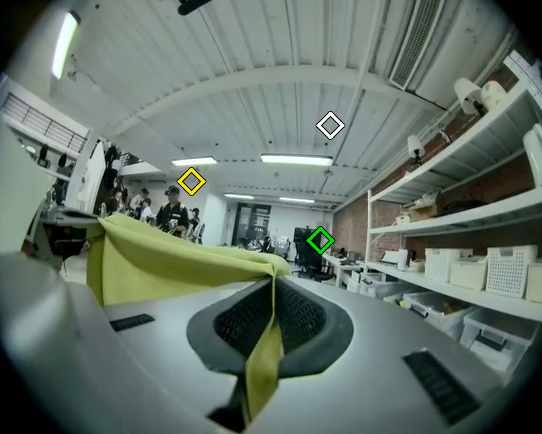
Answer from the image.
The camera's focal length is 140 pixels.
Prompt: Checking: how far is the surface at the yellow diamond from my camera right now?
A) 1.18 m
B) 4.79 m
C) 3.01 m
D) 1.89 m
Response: B) 4.79 m

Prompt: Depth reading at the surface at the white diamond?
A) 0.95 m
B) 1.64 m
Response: B) 1.64 m

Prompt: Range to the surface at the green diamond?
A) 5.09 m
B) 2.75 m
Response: A) 5.09 m

